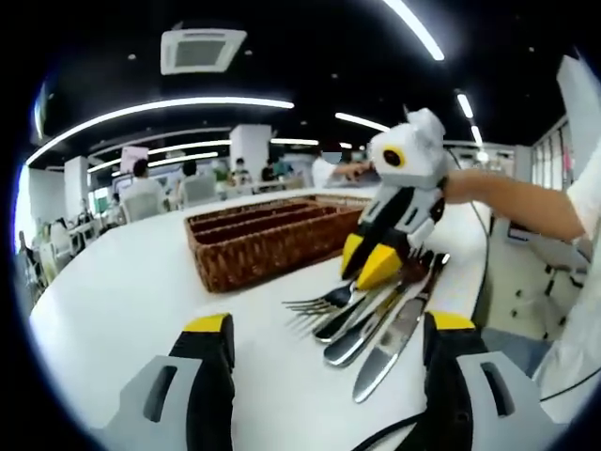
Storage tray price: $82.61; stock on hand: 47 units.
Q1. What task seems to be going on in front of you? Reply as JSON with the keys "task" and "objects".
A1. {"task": "sorting cutlery into a divided basket", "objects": ["cutlery", "basket"]}

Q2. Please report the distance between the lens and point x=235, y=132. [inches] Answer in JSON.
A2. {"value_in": 146.6}

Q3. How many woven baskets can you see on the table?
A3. There is one woven basket on the table.

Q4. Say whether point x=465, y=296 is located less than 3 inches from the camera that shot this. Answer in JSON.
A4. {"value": false}

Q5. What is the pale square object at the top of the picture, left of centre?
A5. It is an air conditioning unit or vent set in the ceiling.

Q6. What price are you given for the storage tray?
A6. The storage tray's price is $82.61.

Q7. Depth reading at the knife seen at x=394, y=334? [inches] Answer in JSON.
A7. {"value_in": 4.7}

